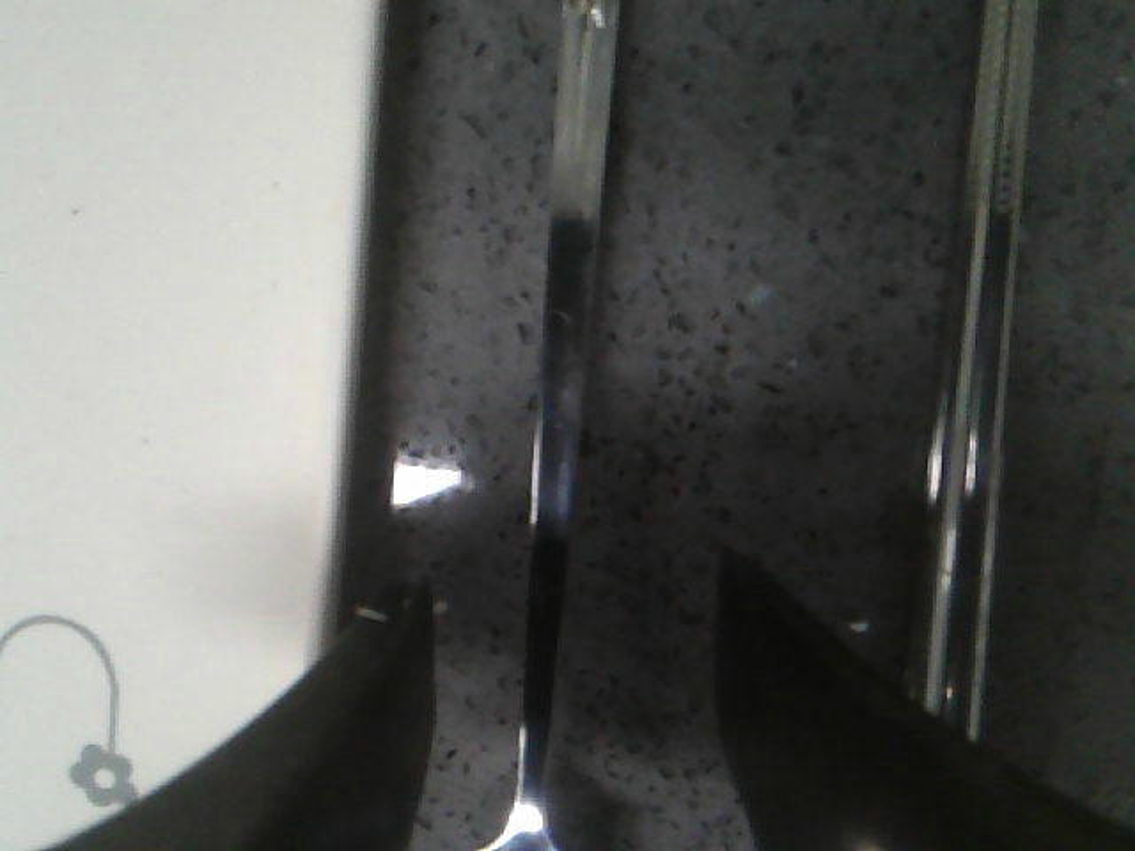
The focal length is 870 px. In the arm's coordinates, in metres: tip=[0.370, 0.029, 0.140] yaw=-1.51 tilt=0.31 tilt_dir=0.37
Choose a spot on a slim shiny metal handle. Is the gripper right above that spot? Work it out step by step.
Slim shiny metal handle: at (963, 488)
Spot straight below the gripper: (598, 588)
Gap right in the image: about 0.057 m
Gap up in the image: about 0.017 m
Image right, in the arm's axes = (cos(yaw), sin(yaw)) = (cos(-1.51), sin(-1.51)) = (0.061, -0.998)
Image up, in the arm's axes = (-sin(yaw), cos(yaw)) = (0.998, 0.061)
Move = gap right * image right + gap up * image up = 0.057 * (0.061, -0.998) + 0.017 * (0.998, 0.061) = (0.020, -0.056) m
Target = tip + move = (0.370, 0.029) + (0.020, -0.056) = (0.390, -0.027) m
Distance to move = sqrt(0.020^2 + (-0.056)^2) = 0.059 m
Lined up (within 0.02 m)? 0.059 >= 0.02, so no
